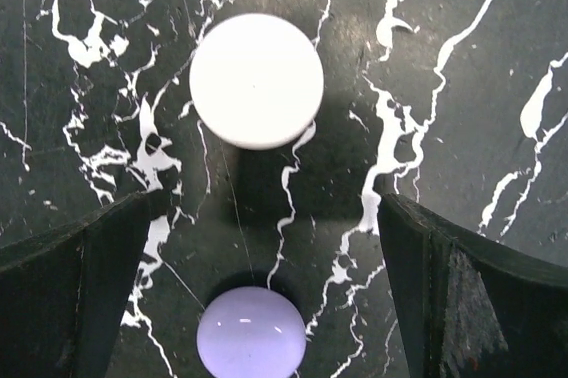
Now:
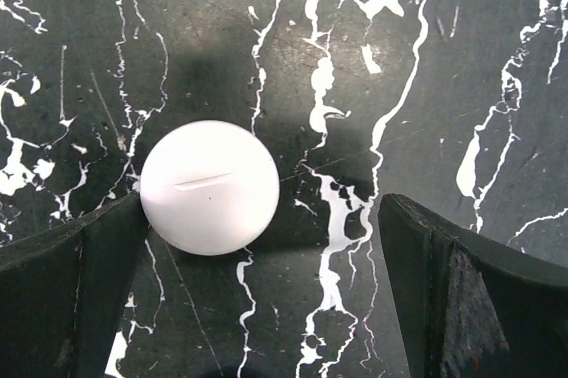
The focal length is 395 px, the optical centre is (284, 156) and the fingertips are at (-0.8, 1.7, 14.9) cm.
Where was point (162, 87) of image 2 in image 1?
out of view
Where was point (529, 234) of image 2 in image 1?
out of view
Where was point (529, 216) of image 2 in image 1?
out of view
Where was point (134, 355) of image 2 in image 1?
[175, 241]
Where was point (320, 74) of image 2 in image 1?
out of view
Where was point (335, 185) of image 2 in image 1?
[392, 103]
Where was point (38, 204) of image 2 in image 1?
[109, 79]
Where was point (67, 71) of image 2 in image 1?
out of view
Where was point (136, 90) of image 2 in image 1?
out of view
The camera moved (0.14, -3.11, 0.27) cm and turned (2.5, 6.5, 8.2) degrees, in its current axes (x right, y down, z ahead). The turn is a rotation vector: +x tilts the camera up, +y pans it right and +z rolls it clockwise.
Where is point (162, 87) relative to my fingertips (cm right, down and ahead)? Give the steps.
Match in image 1: out of view, so can't triangulate
Depth by eye ≈ 14.4 cm
Right of the camera = (x - centre x) × depth / focal length = (162 - 284) × 14.4 / 395 = -4.4 cm
Down from the camera = (y - centre y) × depth / focal length = (87 - 156) × 14.4 / 395 = -2.5 cm
From the fingertips = (right, down, depth) - fingertips = (-4.4, -2.5, 14.4) - (-0.8, 1.7, 14.9) = (-3.6, -4.2, -0.5) cm
Between the fingers? no
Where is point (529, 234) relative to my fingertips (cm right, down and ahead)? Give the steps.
Match in image 1: out of view, so can't triangulate
Depth by eye ≈ 17.9 cm
Right of the camera = (x - centre x) × depth / focal length = (529 - 284) × 17.9 / 395 = 11.1 cm
Down from the camera = (y - centre y) × depth / focal length = (234 - 156) × 17.9 / 395 = 3.5 cm
From the fingertips = (right, down, depth) - fingertips = (11.1, 3.5, 17.9) - (-0.8, 1.7, 14.9) = (11.9, 1.8, 3.0) cm
Between the fingers? no
